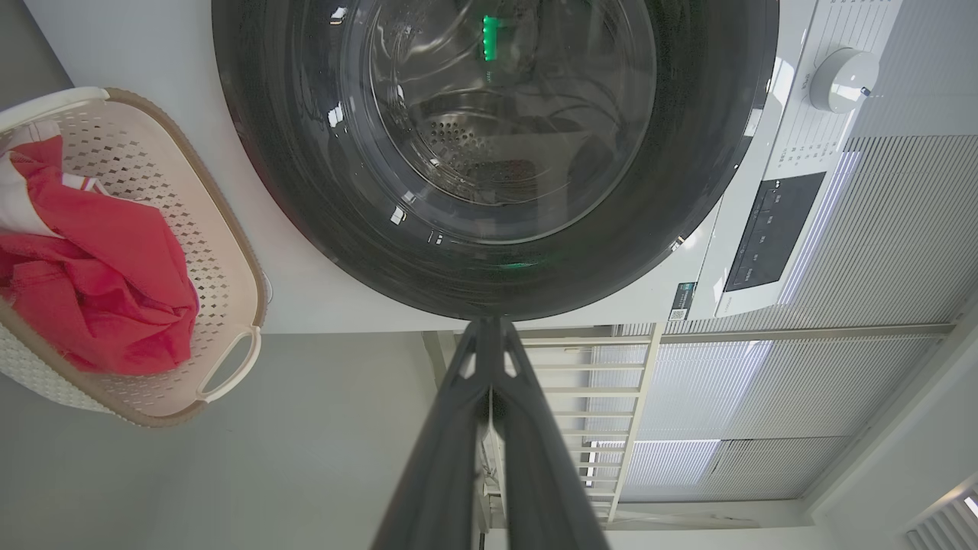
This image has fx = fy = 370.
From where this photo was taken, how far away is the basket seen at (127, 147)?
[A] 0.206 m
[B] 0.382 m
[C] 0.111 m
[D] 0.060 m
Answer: [B]
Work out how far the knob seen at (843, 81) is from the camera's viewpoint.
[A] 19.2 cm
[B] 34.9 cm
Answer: [B]
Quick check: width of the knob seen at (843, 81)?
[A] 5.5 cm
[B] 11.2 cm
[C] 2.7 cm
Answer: [A]
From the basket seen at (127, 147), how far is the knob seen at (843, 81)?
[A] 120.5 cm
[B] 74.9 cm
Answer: [B]
